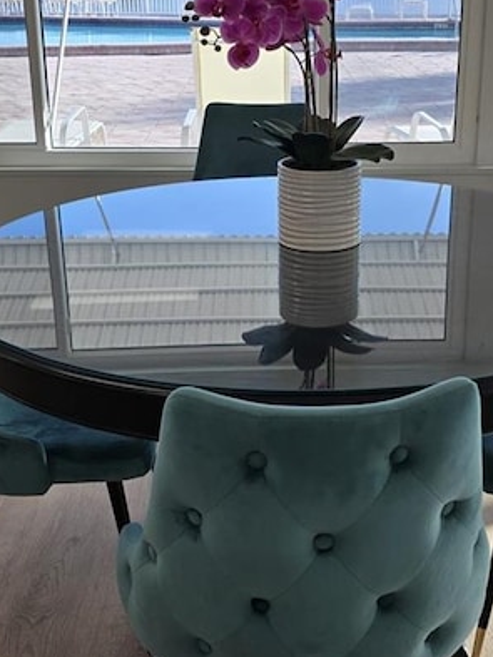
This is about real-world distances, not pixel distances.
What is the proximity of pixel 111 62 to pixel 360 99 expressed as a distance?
1.11 meters

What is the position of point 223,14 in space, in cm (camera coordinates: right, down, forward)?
(-4, -61, 176)

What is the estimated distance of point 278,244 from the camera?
2.06 m

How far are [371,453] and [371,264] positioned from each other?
2.89 ft

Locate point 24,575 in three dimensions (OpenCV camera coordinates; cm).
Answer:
(-53, 58, 228)

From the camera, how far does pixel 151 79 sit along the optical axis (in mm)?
4080

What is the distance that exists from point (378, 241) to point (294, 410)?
3.54 feet

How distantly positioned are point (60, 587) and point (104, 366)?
0.98 metres

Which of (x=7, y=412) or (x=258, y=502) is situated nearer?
(x=258, y=502)

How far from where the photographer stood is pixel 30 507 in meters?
2.56

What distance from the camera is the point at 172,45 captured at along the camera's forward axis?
4.03 meters

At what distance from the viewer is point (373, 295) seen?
1763 mm

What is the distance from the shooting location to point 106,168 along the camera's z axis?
407 centimetres

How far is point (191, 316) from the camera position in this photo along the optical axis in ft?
5.48

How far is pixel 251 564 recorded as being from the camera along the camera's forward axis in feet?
3.91

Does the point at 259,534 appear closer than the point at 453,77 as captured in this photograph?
Yes

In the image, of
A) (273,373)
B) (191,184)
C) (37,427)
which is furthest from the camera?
(191,184)

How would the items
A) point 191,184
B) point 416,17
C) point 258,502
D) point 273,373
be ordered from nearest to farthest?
point 258,502 < point 273,373 < point 191,184 < point 416,17

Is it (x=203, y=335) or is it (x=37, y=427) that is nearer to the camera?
(x=203, y=335)

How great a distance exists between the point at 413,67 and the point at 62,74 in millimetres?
1544

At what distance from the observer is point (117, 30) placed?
4016 mm

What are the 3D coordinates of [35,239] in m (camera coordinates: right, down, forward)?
(-0.48, -0.20, 2.13)

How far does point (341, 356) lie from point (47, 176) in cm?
288
